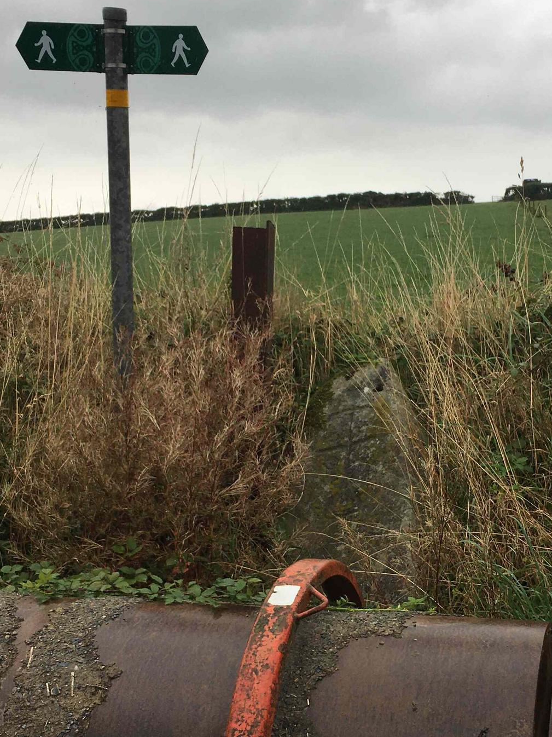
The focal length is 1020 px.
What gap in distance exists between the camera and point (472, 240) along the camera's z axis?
8627mm

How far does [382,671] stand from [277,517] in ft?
9.91

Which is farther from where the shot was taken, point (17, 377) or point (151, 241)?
point (151, 241)

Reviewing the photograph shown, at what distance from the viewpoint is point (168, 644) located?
233 centimetres

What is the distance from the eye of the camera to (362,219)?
1262cm

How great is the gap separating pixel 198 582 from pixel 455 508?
1296 mm

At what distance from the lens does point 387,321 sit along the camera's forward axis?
637 centimetres

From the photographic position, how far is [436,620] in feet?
7.55

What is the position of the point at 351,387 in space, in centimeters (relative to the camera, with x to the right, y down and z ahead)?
(43, 11, 580)

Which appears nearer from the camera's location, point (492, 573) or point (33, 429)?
point (492, 573)

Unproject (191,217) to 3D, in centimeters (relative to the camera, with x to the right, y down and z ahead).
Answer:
(-82, -146, 1044)

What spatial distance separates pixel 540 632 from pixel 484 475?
105 inches

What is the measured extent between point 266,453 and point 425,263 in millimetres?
3539

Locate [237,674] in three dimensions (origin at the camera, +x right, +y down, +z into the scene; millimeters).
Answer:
(-83, 645, 2110)

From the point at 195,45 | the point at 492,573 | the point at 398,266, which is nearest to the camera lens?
the point at 492,573

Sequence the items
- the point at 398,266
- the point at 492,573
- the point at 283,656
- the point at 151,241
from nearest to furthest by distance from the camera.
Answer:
the point at 283,656, the point at 492,573, the point at 398,266, the point at 151,241

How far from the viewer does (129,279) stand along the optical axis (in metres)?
5.52

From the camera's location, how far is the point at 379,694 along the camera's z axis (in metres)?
2.09

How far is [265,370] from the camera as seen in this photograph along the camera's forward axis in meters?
5.67

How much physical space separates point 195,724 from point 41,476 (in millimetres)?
2833

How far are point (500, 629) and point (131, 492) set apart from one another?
2.59m

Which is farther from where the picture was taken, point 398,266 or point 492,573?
point 398,266

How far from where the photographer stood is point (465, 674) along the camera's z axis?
6.79 ft
